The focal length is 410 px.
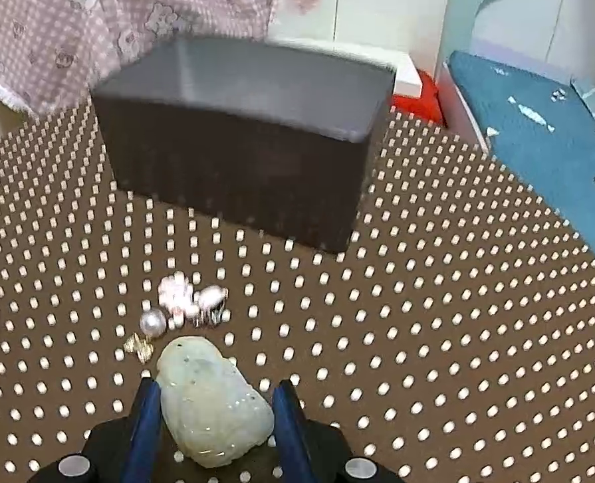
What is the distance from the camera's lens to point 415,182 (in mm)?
257

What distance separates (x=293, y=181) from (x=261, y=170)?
1.5 centimetres

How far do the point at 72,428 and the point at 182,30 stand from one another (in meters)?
0.931

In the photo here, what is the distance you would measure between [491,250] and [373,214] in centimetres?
7.5

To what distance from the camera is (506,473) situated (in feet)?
0.443

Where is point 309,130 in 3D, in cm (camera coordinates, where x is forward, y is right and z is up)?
(16.2, 0.6, 4.5)

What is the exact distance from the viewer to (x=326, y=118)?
16.7 cm

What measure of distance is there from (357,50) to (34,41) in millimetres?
1004

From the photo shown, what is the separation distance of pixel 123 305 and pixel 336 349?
0.099 metres

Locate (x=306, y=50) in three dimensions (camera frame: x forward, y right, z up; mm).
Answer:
(231, 10, 116)

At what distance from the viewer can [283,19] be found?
1.322m

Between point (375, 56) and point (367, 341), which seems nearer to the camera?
point (367, 341)

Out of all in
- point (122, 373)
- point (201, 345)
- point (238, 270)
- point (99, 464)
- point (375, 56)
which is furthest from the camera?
point (375, 56)

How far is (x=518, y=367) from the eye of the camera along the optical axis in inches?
6.71

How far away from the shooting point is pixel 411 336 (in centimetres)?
17.8

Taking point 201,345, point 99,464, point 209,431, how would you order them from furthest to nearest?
1. point 201,345
2. point 209,431
3. point 99,464

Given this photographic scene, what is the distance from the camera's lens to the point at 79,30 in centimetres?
64.7

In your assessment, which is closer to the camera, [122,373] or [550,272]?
[122,373]

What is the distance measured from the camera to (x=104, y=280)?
18.5 cm

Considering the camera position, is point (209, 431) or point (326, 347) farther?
point (326, 347)

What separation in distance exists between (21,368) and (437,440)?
18.4 centimetres

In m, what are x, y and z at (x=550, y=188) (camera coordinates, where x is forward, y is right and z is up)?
(0.782, 0.566, 0.131)

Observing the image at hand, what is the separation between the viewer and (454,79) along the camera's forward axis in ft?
3.883
